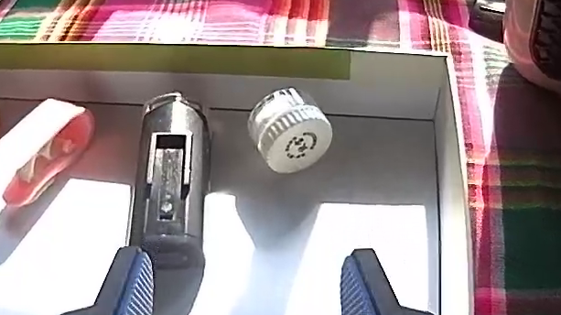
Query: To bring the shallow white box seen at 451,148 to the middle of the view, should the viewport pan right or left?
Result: Right.
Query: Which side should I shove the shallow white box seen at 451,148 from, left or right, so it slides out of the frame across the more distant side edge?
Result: Right.
